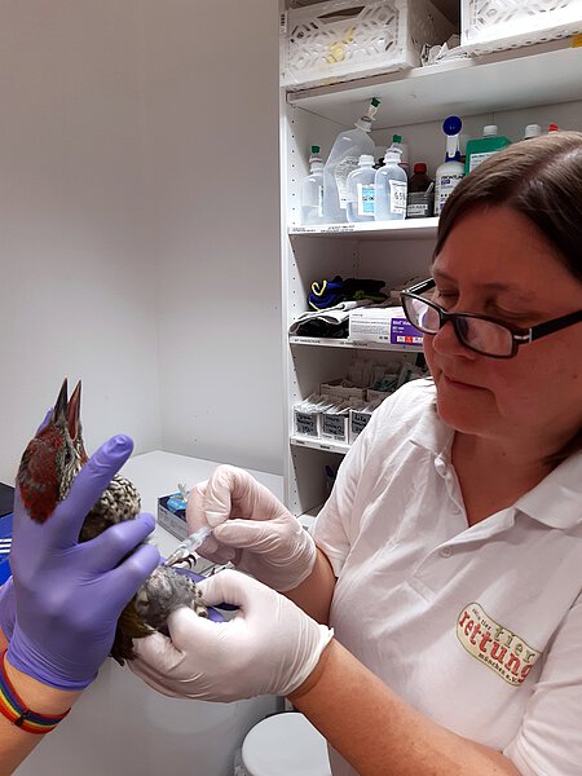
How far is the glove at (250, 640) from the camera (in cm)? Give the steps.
Edges: (175, 611), (290, 694)
Real size ≈ 11.3 cm
Size in pixels = √((290 − 175)² + (694 − 611)²) = 142 px
Focal length ≈ 580 px
Distance from the camera = focal length × real size ÷ size in pixels = 580 × 11.3 ÷ 142 = 46.2 cm
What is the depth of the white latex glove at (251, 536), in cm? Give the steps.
Edges: (197, 483), (299, 584)
Real size ≈ 12.9 cm
Size in pixels = √((299 − 197)² + (584 − 483)²) = 144 px
Distance from the camera = focal length × real size ÷ size in pixels = 580 × 12.9 ÷ 144 = 52.0 cm
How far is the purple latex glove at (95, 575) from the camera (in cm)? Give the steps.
Edges: (112, 437), (75, 691)
Real size ≈ 19.7 cm
Size in pixels = √((112 − 75)² + (691 − 437)²) = 257 px
Distance from the camera = focal length × real size ÷ size in pixels = 580 × 19.7 ÷ 257 = 44.5 cm
